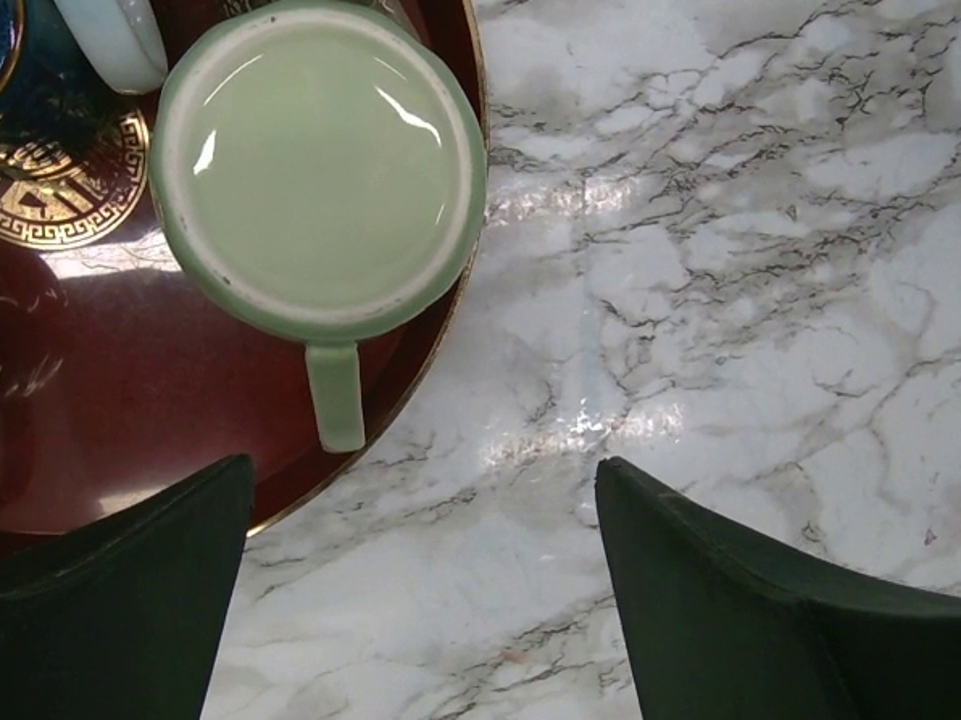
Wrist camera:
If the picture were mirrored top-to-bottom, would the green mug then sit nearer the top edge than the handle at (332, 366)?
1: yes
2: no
2

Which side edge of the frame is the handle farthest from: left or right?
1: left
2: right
2

